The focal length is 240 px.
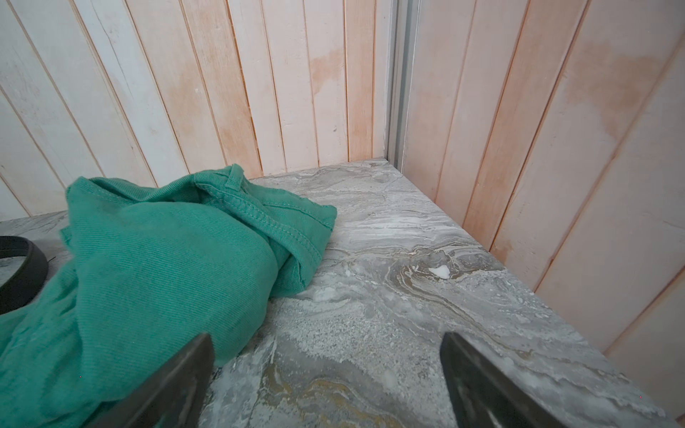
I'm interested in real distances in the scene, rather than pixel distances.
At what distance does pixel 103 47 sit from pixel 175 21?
0.117m

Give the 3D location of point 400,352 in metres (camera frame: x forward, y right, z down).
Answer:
(0.197, 0.059, 0.109)

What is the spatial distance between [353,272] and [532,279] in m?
0.197

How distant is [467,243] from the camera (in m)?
0.292

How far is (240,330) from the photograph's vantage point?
0.179m

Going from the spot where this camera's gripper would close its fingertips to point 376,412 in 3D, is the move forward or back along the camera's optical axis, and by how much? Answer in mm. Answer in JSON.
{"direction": "forward", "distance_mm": 72}

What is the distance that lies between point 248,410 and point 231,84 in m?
0.429

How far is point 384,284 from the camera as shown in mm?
254

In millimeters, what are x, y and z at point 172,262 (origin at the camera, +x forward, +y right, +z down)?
(165, -108, 33)

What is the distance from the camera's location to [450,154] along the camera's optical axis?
1.184 feet

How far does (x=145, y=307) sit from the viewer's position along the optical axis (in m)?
0.145

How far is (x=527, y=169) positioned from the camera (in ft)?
0.826

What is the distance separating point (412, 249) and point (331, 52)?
0.337 metres

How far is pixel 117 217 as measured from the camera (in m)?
0.176

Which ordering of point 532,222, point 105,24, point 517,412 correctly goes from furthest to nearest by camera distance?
point 105,24 > point 532,222 > point 517,412

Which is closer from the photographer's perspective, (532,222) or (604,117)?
(604,117)

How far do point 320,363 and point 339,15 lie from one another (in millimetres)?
460

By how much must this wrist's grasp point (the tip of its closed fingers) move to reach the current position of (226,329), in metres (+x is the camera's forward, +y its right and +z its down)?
(0.073, -0.073, 0.027)

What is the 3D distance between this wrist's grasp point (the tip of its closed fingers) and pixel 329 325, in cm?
13.6

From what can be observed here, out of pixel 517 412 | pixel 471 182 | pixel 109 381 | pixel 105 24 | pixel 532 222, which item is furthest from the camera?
pixel 105 24

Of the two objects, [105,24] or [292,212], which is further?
[105,24]

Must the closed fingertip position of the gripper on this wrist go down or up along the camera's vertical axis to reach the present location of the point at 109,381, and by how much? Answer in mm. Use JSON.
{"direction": "down", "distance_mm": 31}

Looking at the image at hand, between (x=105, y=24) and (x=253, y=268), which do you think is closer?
(x=253, y=268)

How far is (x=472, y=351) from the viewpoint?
0.274ft

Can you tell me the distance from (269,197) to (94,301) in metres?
0.156

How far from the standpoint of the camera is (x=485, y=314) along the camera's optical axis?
218 mm

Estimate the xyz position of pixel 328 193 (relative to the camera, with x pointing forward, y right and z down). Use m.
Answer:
(0.420, -0.002, -0.029)
